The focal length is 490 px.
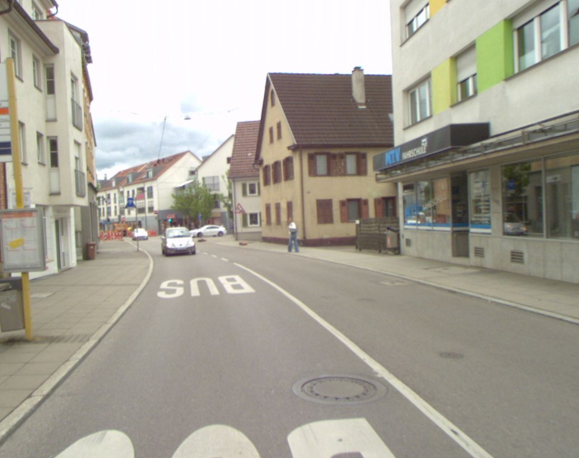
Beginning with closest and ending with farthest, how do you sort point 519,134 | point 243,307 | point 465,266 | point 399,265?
point 243,307 → point 519,134 → point 465,266 → point 399,265

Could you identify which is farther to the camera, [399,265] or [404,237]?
[404,237]

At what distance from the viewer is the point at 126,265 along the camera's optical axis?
21.9m

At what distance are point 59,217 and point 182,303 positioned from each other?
34.4 feet

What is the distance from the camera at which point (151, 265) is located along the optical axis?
2193 cm

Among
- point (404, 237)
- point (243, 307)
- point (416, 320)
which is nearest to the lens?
point (416, 320)

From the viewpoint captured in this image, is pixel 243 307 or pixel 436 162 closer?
pixel 243 307

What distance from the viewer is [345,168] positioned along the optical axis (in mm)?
29513

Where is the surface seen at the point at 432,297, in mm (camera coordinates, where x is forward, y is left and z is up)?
(10325, -2755, -1381)

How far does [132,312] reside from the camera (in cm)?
976

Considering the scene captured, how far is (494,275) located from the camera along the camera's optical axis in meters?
12.6

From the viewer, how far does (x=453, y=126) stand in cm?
1291

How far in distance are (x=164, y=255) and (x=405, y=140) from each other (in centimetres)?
1561

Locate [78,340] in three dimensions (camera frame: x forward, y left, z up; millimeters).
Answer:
(7164, 3266, -1706)

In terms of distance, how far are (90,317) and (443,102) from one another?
1185 centimetres

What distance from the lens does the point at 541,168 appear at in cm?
1247

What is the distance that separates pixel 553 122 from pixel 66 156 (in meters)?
15.3

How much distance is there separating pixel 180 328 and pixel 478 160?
25.6 feet

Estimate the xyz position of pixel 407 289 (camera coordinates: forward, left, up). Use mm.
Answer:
(11322, -2489, -1344)

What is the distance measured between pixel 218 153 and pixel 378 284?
66979mm

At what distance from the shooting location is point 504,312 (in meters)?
8.71

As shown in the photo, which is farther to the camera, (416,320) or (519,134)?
(519,134)

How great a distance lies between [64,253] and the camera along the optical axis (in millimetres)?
19736
